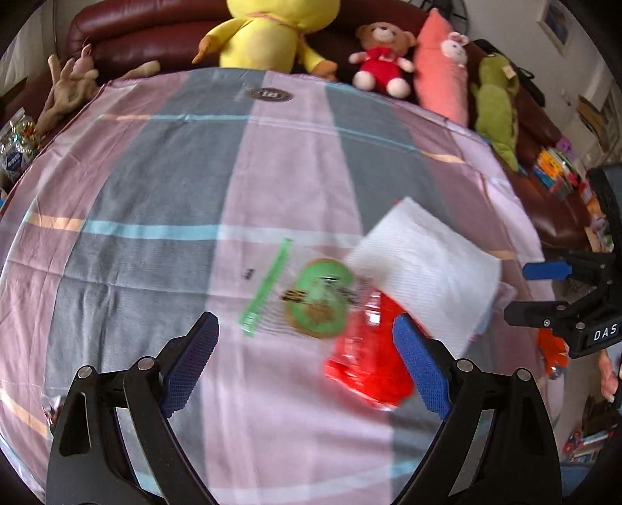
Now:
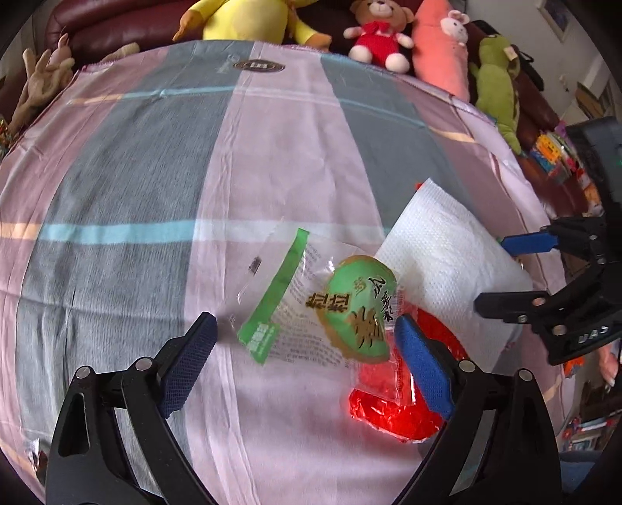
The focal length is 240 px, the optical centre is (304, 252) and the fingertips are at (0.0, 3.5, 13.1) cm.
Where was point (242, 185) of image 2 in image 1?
[255, 201]
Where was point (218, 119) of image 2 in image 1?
[236, 145]
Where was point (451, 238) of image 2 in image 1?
[417, 244]
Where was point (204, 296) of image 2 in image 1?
[225, 278]
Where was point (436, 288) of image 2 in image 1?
[399, 282]
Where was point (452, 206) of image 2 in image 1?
[423, 219]
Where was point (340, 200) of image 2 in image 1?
[330, 214]
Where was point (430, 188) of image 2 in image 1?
[406, 205]
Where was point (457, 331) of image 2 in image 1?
[421, 318]
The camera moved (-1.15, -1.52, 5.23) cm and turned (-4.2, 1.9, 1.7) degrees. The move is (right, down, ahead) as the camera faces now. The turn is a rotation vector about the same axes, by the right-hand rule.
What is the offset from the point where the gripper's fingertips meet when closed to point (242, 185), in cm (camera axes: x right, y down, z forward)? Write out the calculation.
In image 1: (255, 201)
Lens distortion: small
Corrected for the turn = (255, 201) rotated by (4.2, -1.9, -1.7) degrees = (244, 183)
Parallax in x = 244 − 242 = 2 px, too small to triangulate
Depth by eye ≈ 16.6 cm
Right of the camera ≈ -4.5 cm
Down from the camera ≈ -4.9 cm
From the fingertips = (right, down, depth) − fingertips = (-4.5, -4.9, 16.6) − (0.0, 3.5, 13.1) = (-4.5, -8.4, 3.5) cm
Between the fingers? no
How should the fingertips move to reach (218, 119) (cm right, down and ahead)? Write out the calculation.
In image 1: (236, 145)
Lens distortion: too large to triangulate
Depth by eye ≈ 20.1 cm
Right of the camera ≈ -8.6 cm
Down from the camera ≈ -13.3 cm
From the fingertips = (right, down, depth) − fingertips = (-8.6, -13.3, 20.1) − (0.0, 3.5, 13.1) = (-8.6, -16.8, 7.0) cm
Between the fingers? no
